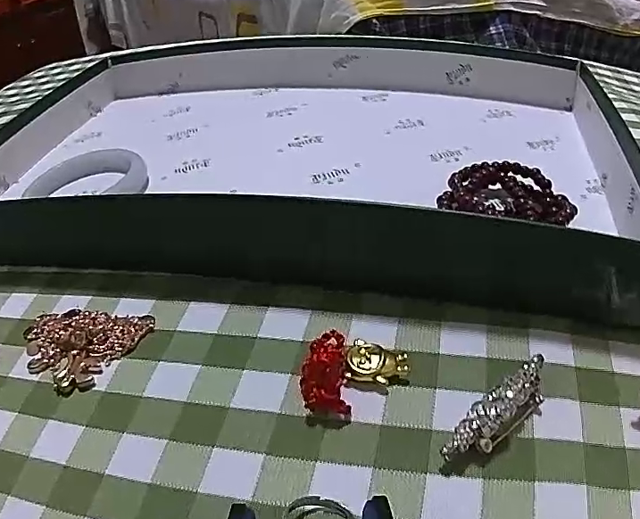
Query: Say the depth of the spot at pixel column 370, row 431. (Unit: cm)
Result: Somewhere near 14.2 centimeters.
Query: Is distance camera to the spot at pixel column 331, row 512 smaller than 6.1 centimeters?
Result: no
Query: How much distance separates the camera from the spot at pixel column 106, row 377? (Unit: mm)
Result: Close to 164 millimeters.
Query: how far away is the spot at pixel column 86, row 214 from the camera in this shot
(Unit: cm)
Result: Estimated at 19.0 centimeters.
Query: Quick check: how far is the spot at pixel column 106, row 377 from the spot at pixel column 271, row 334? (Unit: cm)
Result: About 5.5 centimeters apart.
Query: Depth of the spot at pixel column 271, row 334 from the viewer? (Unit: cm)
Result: The spot at pixel column 271, row 334 sits about 17.4 centimeters away.
